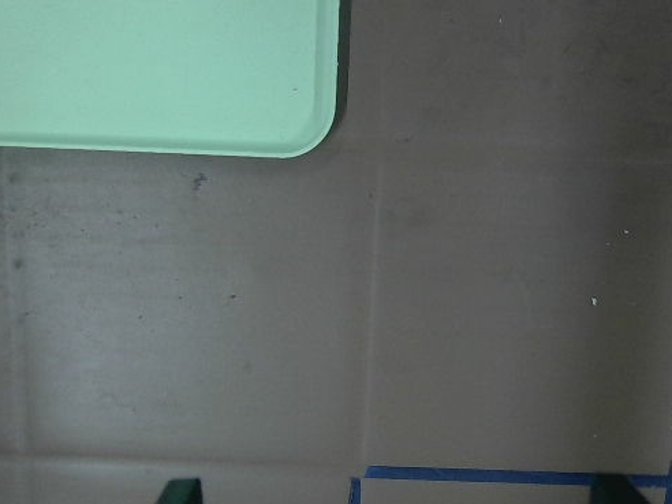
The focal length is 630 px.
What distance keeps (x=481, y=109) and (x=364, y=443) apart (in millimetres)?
251

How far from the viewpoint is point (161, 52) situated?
0.415m

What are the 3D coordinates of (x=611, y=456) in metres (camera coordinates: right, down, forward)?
(0.204, 0.152, 0.461)

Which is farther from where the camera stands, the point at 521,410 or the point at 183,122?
the point at 521,410

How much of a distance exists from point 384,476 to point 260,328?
145 mm

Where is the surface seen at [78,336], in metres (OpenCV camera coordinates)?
(-0.183, 0.060, 0.452)

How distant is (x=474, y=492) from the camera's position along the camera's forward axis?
46.7 centimetres

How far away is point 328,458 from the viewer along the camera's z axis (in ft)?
1.524

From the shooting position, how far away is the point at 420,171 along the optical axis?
0.427 meters

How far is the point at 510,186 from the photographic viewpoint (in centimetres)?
42.8

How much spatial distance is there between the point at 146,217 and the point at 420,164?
19.0 cm

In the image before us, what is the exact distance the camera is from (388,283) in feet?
1.447

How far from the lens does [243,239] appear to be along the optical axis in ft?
1.435

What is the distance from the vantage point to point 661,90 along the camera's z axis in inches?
16.37

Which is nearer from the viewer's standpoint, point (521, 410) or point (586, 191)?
point (586, 191)

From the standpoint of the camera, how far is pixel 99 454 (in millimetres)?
468

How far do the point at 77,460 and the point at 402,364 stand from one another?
251 mm

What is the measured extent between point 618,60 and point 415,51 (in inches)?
5.27

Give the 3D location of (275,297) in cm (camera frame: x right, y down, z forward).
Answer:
(-4.3, 3.2, 44.4)

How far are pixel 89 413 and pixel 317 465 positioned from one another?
0.559 ft

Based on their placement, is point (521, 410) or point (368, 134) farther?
point (521, 410)
